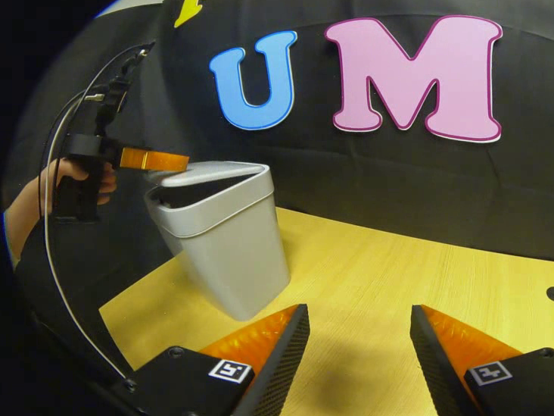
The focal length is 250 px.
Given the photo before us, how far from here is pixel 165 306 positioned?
54.6cm

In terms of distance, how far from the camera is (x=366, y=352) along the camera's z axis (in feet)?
1.067

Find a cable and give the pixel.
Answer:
(47, 212)

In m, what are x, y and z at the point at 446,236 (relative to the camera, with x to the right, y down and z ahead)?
(0.433, 0.086, 0.506)

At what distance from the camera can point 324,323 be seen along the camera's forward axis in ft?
1.342

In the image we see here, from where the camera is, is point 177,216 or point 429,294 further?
point 429,294

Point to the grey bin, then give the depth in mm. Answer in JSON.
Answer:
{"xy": [228, 236], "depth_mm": 387}

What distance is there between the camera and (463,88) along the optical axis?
0.971ft

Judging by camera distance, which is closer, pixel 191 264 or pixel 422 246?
pixel 191 264

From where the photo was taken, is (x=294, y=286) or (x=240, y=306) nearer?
(x=240, y=306)

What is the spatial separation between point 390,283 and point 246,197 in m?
0.363

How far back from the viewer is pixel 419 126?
1.318 feet

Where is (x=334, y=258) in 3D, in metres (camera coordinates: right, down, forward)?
(0.141, 0.145, 0.589)

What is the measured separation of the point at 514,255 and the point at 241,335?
2.234 ft

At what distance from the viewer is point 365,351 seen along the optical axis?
12.94 inches

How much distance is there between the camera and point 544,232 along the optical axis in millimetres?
293

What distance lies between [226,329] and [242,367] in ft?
1.451

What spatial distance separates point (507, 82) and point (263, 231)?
56.6 centimetres

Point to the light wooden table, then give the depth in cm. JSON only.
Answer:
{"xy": [411, 290], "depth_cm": 42.3}

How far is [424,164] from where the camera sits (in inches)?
17.41
